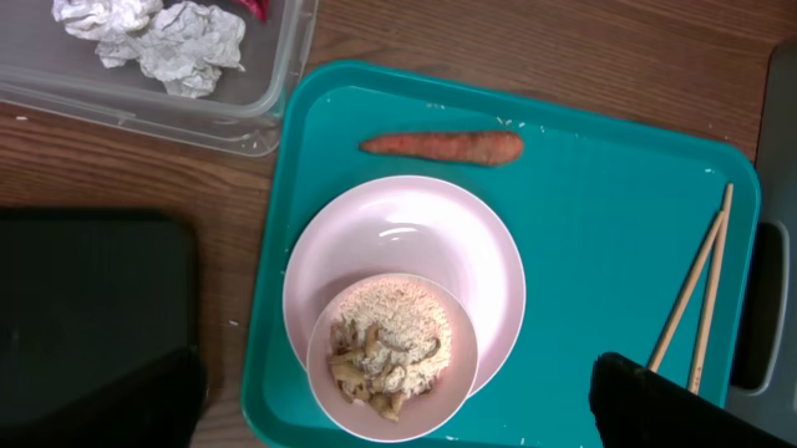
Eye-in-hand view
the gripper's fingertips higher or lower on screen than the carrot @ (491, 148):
lower
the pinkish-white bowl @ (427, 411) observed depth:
11.8 inches
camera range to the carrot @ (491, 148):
11.9 inches
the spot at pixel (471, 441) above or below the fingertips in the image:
below
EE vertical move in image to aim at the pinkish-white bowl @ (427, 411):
down
